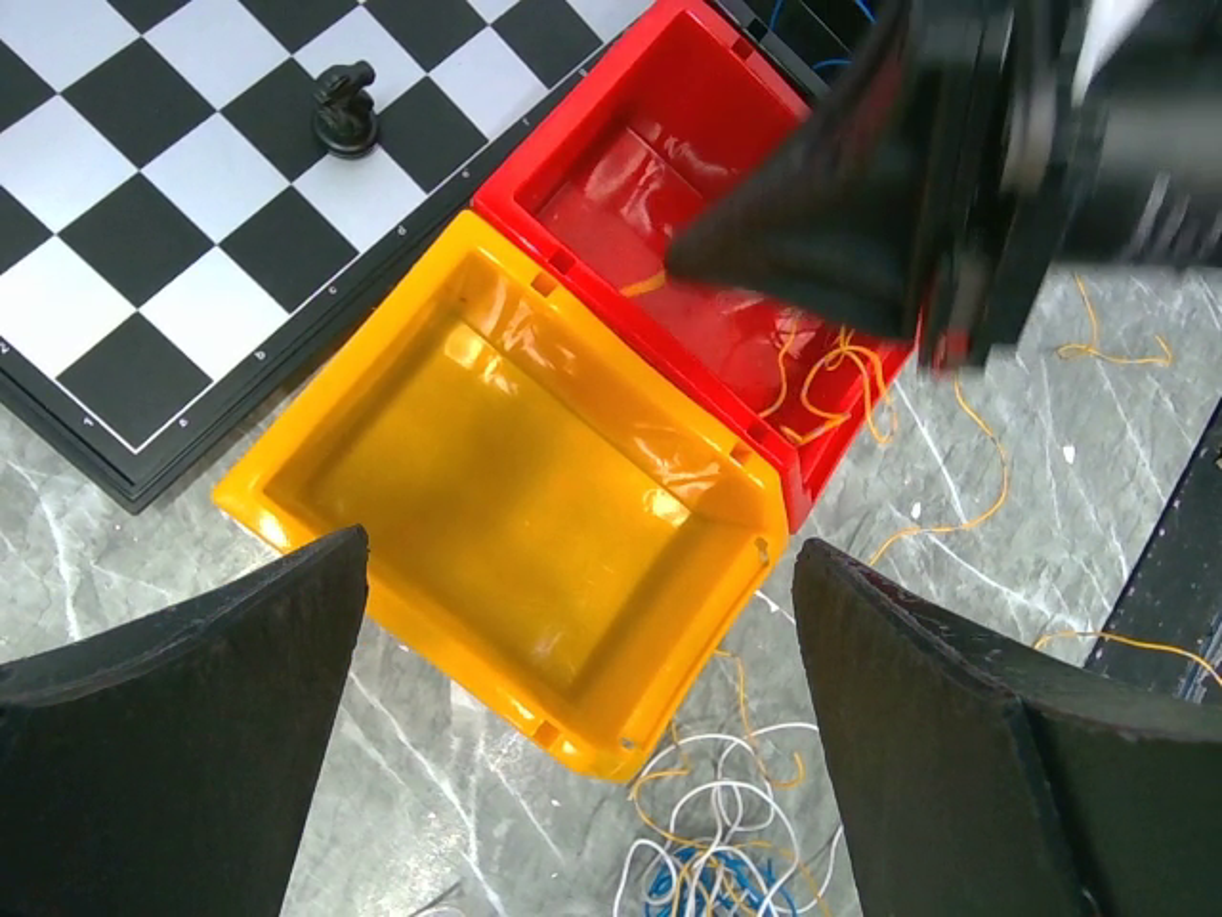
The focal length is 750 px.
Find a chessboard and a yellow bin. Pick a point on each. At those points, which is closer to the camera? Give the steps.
Chessboard: at (193, 249), depth ≈ 26.7 cm
Yellow bin: at (575, 533), depth ≈ 32.0 cm
Comparison: 26.7 < 32.0
Answer: chessboard
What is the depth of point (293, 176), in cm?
27.8
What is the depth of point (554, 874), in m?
0.31
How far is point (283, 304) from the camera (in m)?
0.28
